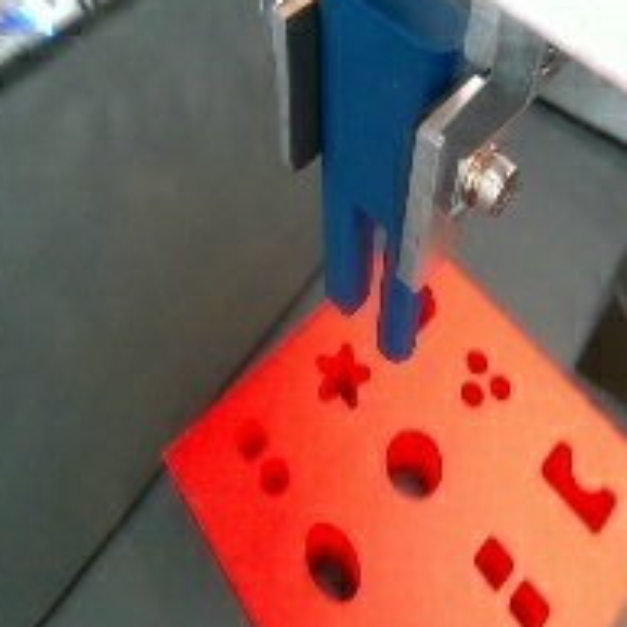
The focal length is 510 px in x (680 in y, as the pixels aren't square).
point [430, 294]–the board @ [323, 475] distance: 135 mm
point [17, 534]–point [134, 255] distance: 150 mm
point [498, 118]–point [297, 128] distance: 61 mm
